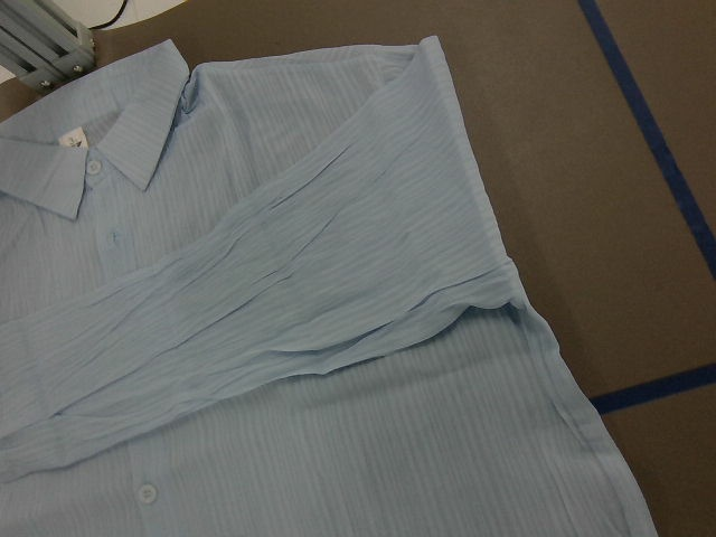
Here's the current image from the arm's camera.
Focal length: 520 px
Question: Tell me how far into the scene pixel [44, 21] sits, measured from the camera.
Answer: 15.5 inches

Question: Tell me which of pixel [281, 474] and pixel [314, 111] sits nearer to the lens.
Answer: pixel [281, 474]

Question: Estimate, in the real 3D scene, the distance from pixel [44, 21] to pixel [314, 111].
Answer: 8.7 inches

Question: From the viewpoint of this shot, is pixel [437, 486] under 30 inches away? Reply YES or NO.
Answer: YES

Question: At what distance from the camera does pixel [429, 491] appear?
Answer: 11.8 inches

